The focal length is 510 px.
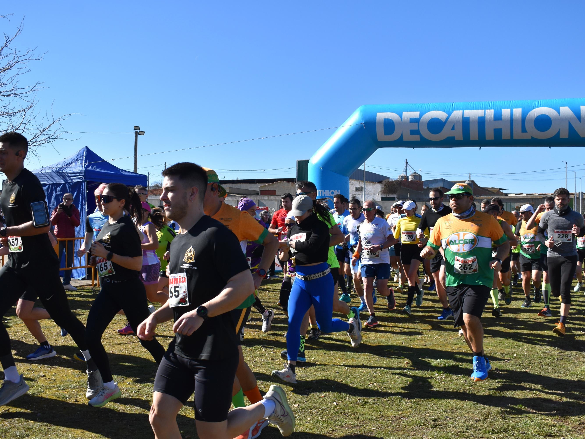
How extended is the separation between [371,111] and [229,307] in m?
14.6

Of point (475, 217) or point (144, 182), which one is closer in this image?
point (475, 217)

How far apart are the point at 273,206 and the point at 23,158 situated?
123ft

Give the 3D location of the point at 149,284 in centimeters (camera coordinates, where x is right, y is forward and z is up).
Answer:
(-199, 701, -90)

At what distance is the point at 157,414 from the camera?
8.64 feet

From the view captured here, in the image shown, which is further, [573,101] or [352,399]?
[573,101]

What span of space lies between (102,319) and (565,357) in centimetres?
568

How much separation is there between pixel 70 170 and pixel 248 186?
51627 mm

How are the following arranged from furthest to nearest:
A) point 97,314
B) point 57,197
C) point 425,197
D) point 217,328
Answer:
point 425,197
point 57,197
point 97,314
point 217,328

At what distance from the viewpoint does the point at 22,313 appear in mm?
5502

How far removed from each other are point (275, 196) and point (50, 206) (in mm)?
35565

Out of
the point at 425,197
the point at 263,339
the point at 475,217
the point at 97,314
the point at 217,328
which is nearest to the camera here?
the point at 217,328

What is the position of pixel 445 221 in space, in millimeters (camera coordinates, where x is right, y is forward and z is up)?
(1756, 5801, -24)

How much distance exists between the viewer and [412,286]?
9596 mm

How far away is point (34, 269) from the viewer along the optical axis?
4.59 meters

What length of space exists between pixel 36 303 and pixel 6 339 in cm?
573

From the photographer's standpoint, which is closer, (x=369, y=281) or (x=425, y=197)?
(x=369, y=281)

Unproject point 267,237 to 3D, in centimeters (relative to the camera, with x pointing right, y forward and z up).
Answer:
(-22, 447, -16)

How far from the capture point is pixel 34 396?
15.9 ft

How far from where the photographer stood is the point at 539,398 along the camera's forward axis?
197 inches

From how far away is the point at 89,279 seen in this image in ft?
44.1

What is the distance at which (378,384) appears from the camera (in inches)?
213

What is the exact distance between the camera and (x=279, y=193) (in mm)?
57025
